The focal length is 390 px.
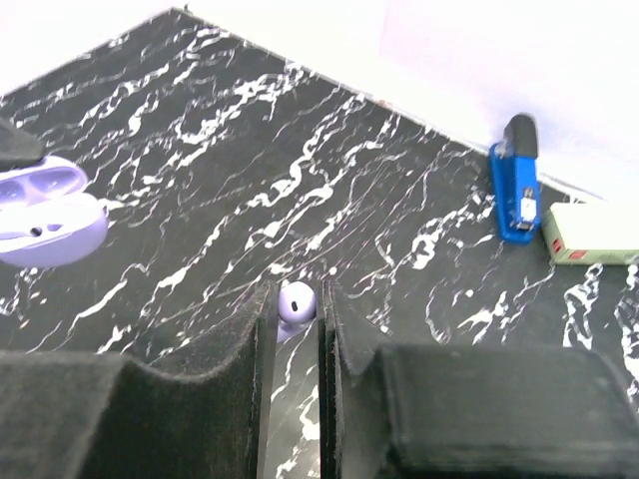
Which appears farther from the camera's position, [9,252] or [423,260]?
[423,260]

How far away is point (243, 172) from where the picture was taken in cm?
46.1

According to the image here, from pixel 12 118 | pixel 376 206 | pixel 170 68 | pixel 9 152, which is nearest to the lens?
pixel 9 152

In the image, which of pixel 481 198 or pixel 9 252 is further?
pixel 481 198

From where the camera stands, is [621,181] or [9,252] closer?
[9,252]

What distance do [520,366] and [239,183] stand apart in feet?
1.45

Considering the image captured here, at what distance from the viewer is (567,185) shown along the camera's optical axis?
484 millimetres

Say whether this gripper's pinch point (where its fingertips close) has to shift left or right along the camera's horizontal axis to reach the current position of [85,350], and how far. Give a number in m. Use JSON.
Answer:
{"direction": "left", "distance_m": 0.197}

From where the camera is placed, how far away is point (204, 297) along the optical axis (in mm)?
372

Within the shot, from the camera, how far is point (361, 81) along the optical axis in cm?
56.7

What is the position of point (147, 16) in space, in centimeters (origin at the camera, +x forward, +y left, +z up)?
(64.2, 28.6, 37.5)

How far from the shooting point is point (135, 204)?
42.9 centimetres

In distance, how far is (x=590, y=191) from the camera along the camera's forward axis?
482 millimetres

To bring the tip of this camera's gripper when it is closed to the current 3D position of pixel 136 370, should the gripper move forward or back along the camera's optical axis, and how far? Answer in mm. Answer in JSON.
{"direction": "back", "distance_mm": 117}

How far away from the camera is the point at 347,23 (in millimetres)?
528

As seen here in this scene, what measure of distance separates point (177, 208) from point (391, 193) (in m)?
0.24

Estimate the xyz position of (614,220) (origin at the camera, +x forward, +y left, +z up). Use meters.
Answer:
(0.398, -0.301, 0.024)

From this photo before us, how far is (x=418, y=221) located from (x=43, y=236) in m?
0.35

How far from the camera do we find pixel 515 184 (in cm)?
41.4

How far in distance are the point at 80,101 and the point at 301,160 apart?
1.028ft

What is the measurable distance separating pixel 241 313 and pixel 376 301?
285 millimetres

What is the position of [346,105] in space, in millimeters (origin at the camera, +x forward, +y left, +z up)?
(537, -37, 189)

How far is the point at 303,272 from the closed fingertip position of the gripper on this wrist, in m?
0.24

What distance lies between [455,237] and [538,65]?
21.1cm

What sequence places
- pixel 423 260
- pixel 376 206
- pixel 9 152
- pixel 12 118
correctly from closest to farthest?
pixel 9 152 < pixel 423 260 < pixel 376 206 < pixel 12 118

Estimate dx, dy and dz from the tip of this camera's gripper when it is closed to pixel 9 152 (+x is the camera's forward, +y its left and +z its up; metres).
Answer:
(0.020, 0.127, 0.056)

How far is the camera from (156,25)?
2.060ft
